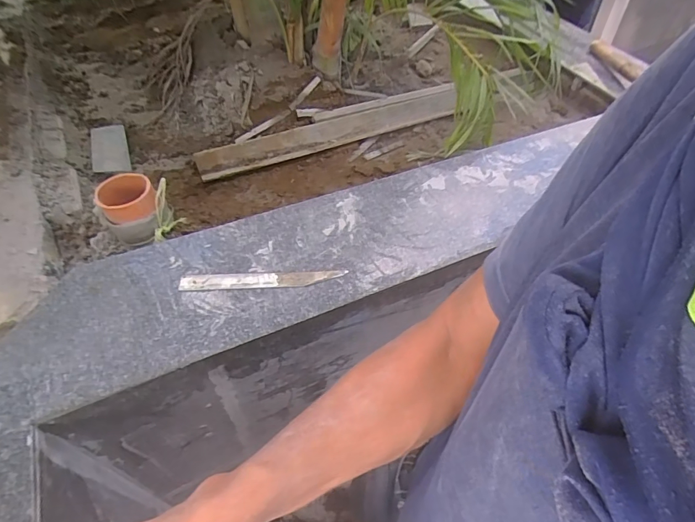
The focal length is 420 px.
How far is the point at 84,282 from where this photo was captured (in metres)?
0.575

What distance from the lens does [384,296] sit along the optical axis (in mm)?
593

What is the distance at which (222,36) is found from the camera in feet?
3.356

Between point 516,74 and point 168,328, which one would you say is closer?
point 168,328

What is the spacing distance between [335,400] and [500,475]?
7.23 inches

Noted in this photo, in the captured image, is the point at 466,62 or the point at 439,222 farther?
the point at 466,62

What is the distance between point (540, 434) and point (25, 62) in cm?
139.2

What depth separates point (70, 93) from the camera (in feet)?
3.608

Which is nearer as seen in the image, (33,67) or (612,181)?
(612,181)

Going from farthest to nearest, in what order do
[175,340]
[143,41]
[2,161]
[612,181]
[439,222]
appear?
[143,41] → [2,161] → [439,222] → [175,340] → [612,181]

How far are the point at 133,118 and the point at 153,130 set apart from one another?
0.302 ft

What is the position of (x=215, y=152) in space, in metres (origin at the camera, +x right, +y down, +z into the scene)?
(-0.279, -0.229, 0.874)

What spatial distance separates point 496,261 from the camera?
0.913ft

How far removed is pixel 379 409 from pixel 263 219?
41.3cm

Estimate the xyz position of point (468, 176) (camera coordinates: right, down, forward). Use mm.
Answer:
(216, -151, 744)

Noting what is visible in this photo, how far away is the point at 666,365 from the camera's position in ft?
0.349

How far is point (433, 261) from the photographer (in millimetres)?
614

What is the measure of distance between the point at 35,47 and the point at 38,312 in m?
1.034

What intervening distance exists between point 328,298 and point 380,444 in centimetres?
27.0

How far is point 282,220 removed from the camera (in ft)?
2.152

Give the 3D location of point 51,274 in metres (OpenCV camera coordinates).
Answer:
(-0.450, 0.021, 0.632)

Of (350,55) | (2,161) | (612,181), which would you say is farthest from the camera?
(350,55)

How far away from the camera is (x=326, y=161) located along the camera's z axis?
3.022 feet
